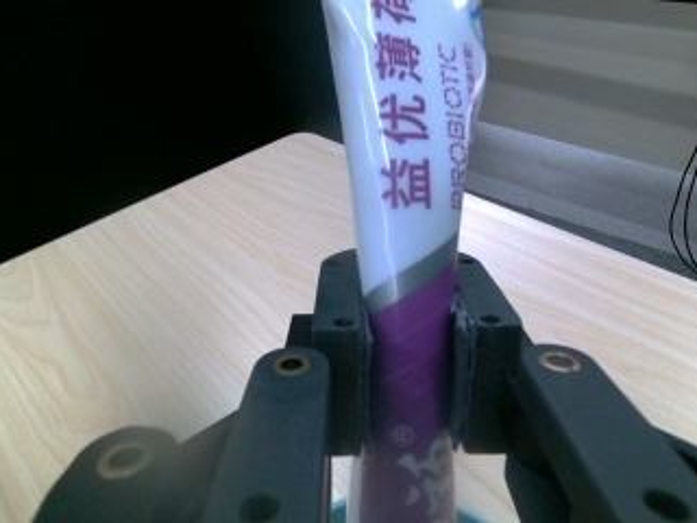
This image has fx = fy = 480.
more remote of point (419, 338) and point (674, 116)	point (674, 116)
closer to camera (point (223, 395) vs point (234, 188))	point (223, 395)
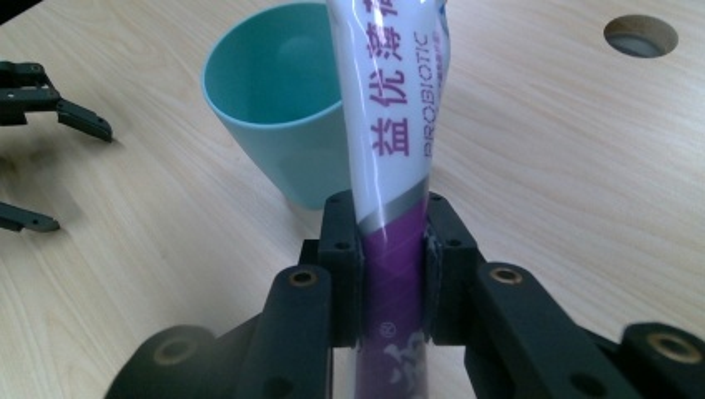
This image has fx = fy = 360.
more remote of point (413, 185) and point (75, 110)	point (75, 110)
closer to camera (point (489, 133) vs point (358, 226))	point (358, 226)
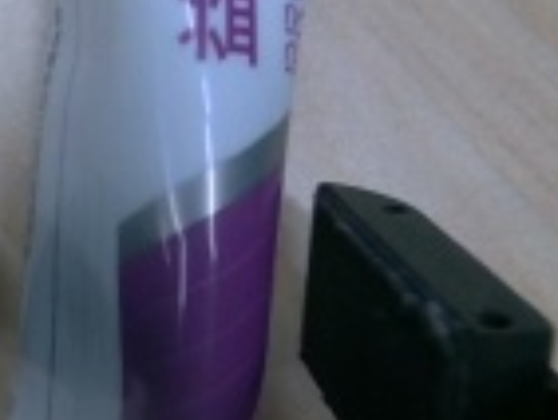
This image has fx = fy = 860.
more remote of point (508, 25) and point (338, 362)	point (508, 25)
